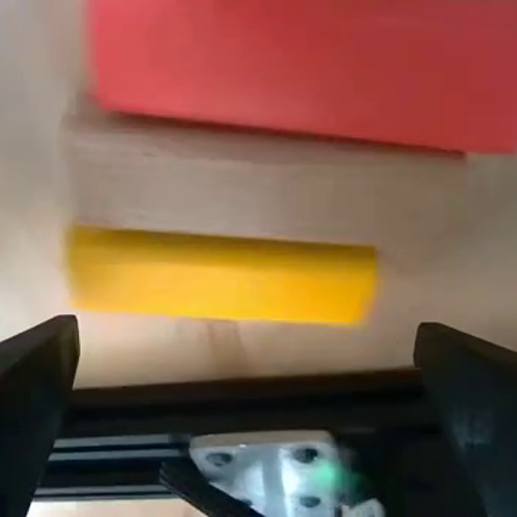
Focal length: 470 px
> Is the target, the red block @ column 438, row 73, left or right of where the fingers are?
Easy: right.
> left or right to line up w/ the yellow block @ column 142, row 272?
Left, that's it.
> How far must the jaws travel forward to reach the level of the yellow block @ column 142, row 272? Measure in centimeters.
About 0.9 centimeters.
